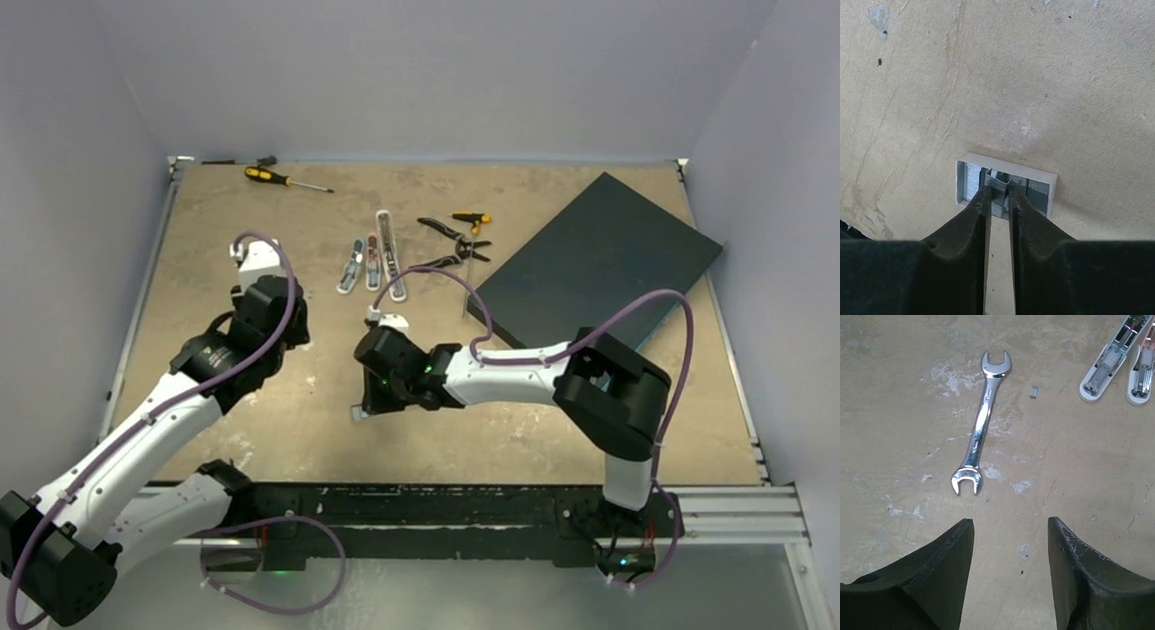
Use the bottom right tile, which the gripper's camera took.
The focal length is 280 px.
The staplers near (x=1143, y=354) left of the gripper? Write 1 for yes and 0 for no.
0
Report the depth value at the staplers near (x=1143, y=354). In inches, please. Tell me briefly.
Roughly 12.5 inches from the viewpoint.
